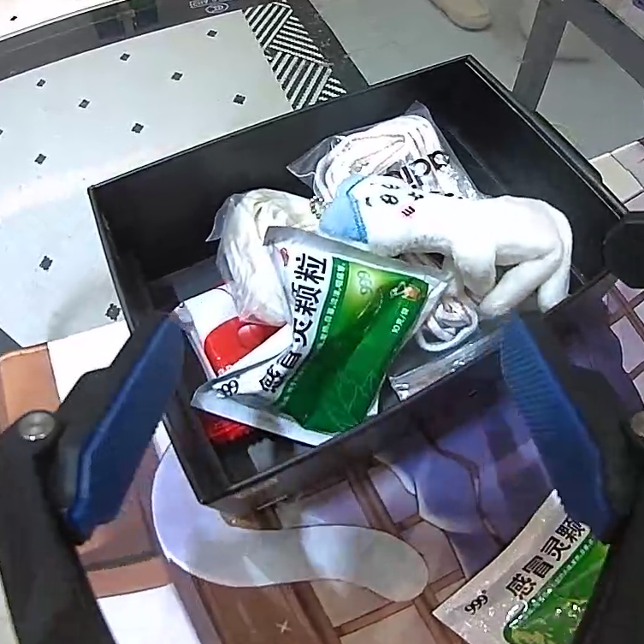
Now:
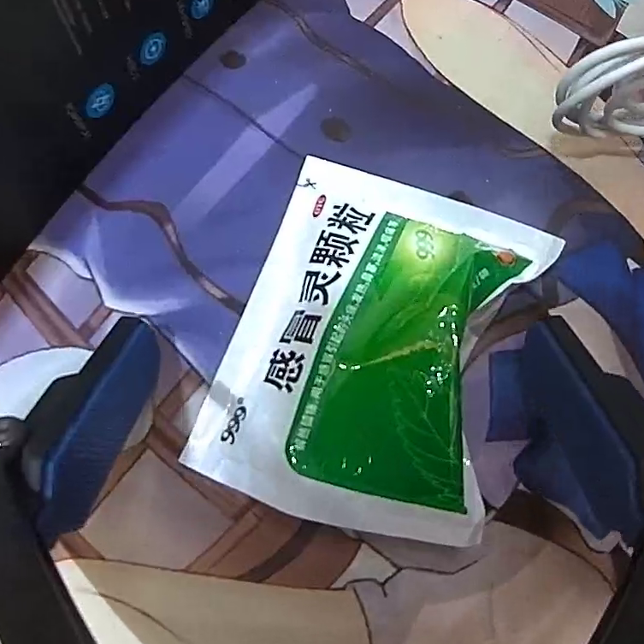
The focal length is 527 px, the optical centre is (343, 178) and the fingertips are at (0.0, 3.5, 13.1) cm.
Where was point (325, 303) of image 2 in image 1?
[555, 559]
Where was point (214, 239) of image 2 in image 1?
[499, 499]
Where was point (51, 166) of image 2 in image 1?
[406, 419]
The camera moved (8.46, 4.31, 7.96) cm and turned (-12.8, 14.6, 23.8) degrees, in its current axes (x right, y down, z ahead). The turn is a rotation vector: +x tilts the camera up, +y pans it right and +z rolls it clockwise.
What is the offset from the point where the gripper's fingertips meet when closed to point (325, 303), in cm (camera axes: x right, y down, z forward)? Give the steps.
Match in image 1: (555, 559)
Lens distortion: too large to triangulate
Estimated depth: about 11.3 cm
Right of the camera = (x - centre x) * depth / focal length = (325 - 343) * 11.3 / 527 = -0.4 cm
Down from the camera = (y - centre y) * depth / focal length = (303 - 178) * 11.3 / 527 = 2.7 cm
From the fingertips = (right, down, depth) - fingertips = (-0.4, 2.7, 11.3) - (0.0, 3.5, 13.1) = (-0.4, -0.8, -1.8) cm
Between the fingers? maybe
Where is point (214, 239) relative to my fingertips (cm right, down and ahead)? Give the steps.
Match in image 1: (499, 499)
Lens distortion: too large to triangulate
Estimated depth: about 13.1 cm
Right of the camera = (x - centre x) * depth / focal length = (214 - 343) * 13.1 / 527 = -3.2 cm
Down from the camera = (y - centre y) * depth / focal length = (239 - 178) * 13.1 / 527 = 1.5 cm
From the fingertips = (right, down, depth) - fingertips = (-3.2, 1.5, 13.1) - (0.0, 3.5, 13.1) = (-3.2, -2.0, 0.0) cm
Between the fingers? maybe
